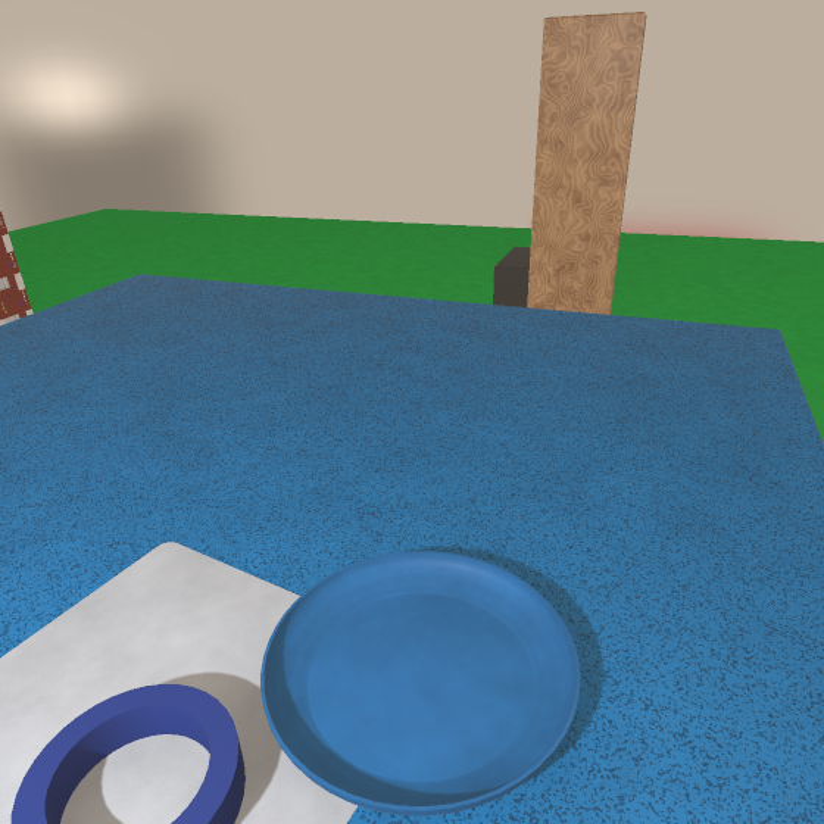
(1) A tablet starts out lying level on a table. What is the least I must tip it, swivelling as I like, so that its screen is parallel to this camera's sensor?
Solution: Approx. 63 deg.
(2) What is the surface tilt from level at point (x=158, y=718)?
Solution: Approx. 90 deg.
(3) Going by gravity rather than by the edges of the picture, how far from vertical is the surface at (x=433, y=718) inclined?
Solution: Approx. 90 deg.
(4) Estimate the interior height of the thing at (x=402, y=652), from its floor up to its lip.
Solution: Approx. 2 cm.
